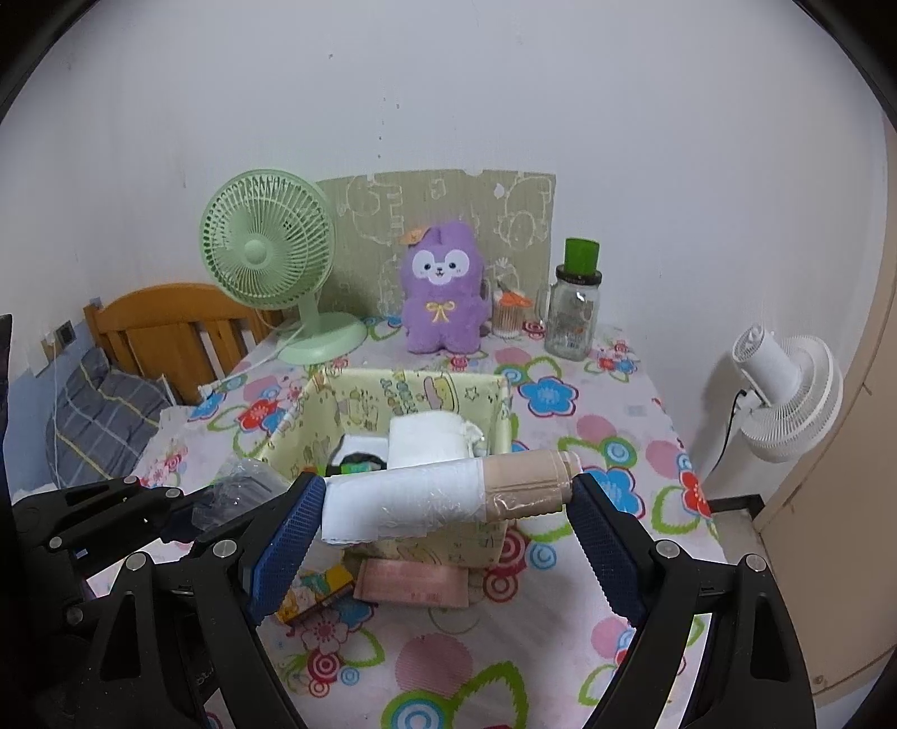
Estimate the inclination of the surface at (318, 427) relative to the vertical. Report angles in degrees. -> about 5°
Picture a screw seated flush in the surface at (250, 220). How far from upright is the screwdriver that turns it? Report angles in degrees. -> about 78°
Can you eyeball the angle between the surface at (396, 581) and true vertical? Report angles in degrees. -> about 88°
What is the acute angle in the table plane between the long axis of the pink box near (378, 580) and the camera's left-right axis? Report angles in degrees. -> about 2°
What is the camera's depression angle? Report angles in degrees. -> about 33°
